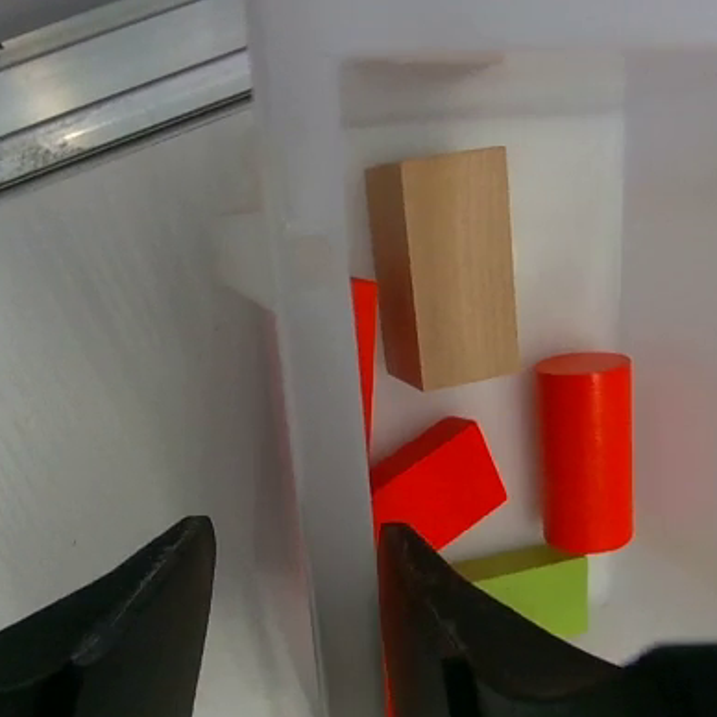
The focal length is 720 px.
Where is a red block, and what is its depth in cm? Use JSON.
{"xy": [437, 486], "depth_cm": 18.7}
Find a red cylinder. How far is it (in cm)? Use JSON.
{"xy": [584, 387], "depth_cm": 19.1}
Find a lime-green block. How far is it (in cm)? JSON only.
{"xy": [540, 581], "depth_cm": 20.9}
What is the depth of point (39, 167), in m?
0.162
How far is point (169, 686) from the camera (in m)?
0.113
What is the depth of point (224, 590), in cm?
19.8
